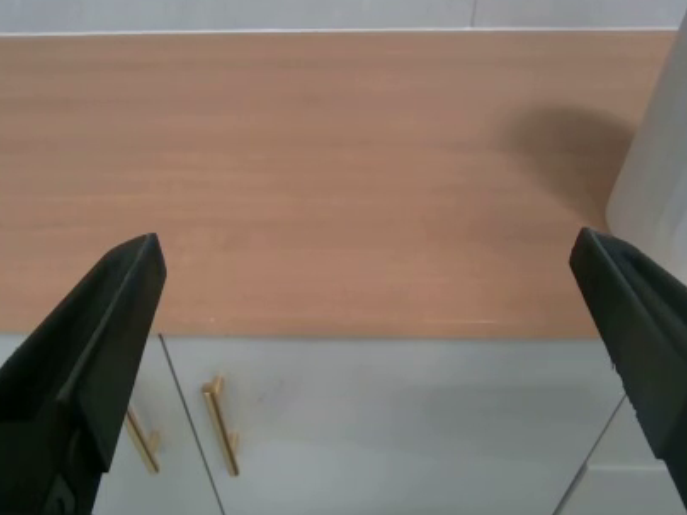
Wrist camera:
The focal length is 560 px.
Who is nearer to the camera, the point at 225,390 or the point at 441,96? The point at 225,390.
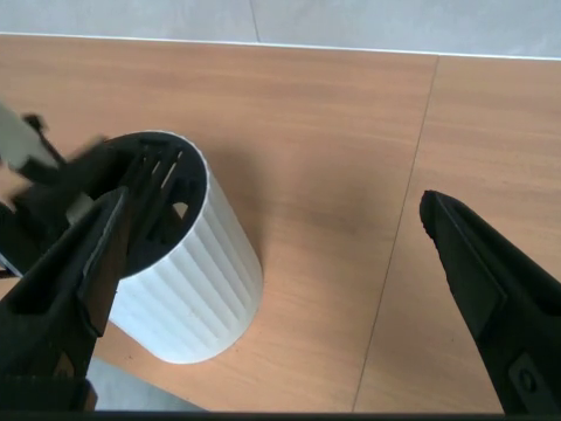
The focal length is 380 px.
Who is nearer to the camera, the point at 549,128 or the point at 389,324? The point at 389,324.
